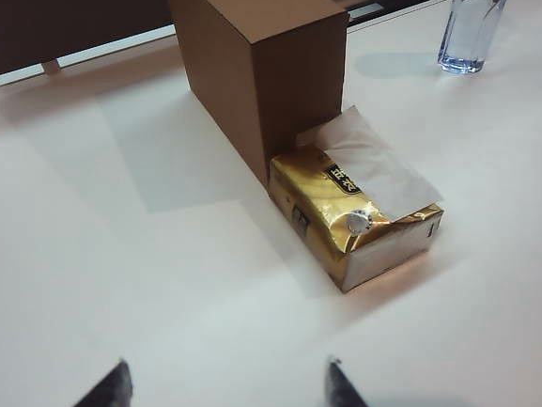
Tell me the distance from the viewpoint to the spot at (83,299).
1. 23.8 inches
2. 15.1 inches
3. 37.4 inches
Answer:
2
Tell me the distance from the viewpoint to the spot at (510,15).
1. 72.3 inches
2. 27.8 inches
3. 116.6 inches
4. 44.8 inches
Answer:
2
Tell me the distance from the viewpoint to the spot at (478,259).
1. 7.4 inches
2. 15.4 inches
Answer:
2
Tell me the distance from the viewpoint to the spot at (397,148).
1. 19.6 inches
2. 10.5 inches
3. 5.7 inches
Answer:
1
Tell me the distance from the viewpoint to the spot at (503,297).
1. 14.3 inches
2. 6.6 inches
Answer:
1
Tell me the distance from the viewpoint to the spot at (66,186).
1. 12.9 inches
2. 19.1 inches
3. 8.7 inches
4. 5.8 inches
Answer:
2
